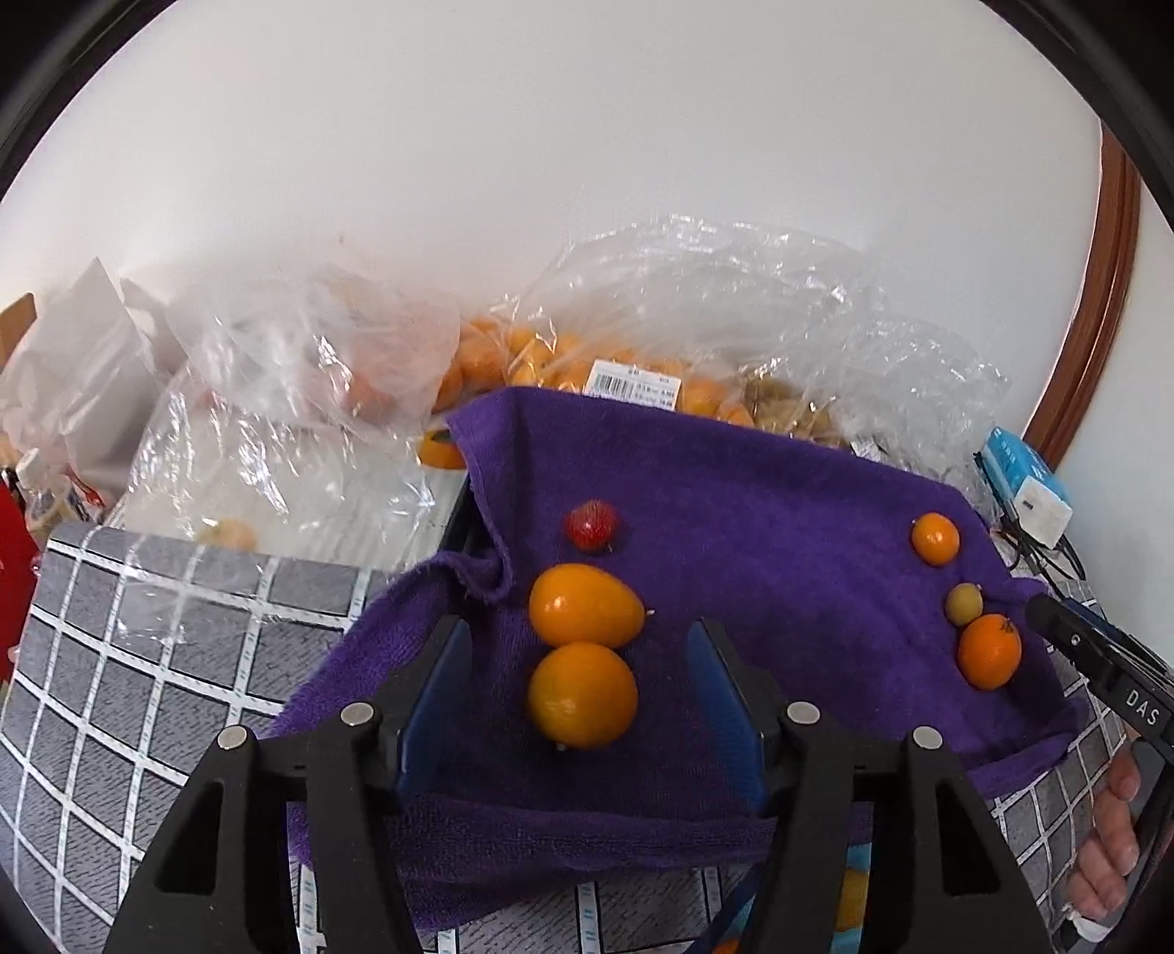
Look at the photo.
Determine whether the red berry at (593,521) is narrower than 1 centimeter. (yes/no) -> no
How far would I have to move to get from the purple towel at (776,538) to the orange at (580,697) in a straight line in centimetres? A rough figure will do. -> approx. 15 centimeters
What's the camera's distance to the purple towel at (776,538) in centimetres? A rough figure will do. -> approx. 22 centimeters
